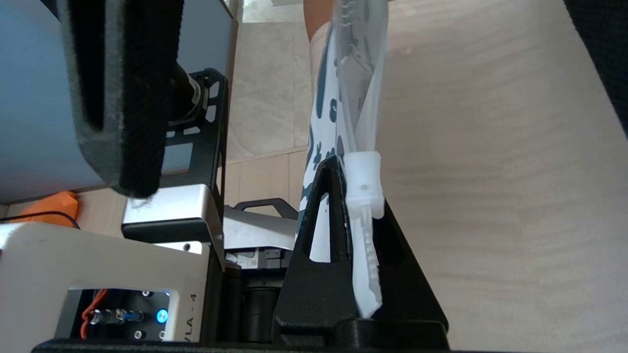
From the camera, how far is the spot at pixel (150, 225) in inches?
18.4 inches

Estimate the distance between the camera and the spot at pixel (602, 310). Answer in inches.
6.2 inches

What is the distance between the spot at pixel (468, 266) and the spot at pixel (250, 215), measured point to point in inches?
29.1 inches

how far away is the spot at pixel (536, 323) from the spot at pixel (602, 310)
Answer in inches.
1.2 inches

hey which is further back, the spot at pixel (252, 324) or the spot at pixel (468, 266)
The spot at pixel (252, 324)

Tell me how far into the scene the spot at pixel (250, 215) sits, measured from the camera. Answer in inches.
34.3 inches

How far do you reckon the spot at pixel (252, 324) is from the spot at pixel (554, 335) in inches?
29.5 inches

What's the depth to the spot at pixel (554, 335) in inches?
6.3 inches

